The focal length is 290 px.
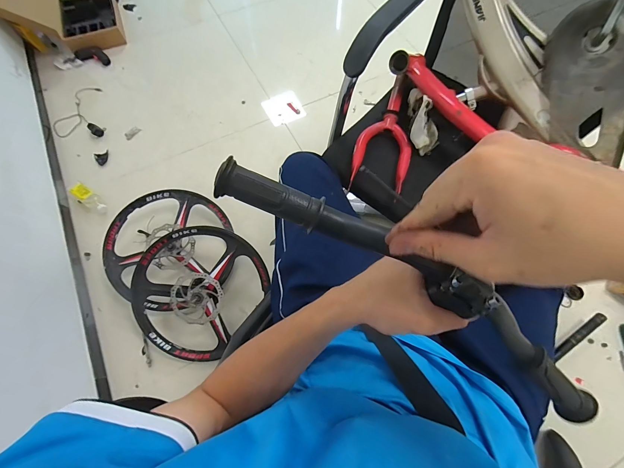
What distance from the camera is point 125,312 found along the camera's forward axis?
3.152 feet

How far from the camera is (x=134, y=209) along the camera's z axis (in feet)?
3.301

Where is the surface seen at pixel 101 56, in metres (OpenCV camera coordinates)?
(-1.034, -0.871, 1.425)

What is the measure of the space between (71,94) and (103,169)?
503mm

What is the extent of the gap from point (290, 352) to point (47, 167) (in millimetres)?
1352

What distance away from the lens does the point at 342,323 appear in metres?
0.268

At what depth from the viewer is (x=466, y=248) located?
16.6cm

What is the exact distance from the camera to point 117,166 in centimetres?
122.2

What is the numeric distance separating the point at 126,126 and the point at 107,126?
122mm

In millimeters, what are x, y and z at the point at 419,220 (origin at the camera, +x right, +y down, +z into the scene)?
(67, -9, 183)

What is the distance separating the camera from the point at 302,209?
0.231 metres

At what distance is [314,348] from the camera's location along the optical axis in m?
0.307

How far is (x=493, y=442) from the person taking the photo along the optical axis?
1.118 ft

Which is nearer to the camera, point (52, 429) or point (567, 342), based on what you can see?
point (52, 429)

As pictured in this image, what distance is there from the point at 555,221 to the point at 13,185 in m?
1.278

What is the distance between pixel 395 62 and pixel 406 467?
0.737 m

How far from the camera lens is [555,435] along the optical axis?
0.807 meters

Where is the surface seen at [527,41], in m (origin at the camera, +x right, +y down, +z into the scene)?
(0.426, -0.381, 0.575)

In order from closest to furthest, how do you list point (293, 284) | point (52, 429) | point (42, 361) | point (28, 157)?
point (52, 429)
point (293, 284)
point (42, 361)
point (28, 157)

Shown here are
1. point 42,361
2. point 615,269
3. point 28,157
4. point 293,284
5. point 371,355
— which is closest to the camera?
point 615,269

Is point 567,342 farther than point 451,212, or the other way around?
point 567,342

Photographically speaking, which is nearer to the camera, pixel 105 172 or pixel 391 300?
pixel 391 300

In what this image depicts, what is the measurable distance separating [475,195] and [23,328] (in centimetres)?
97.7
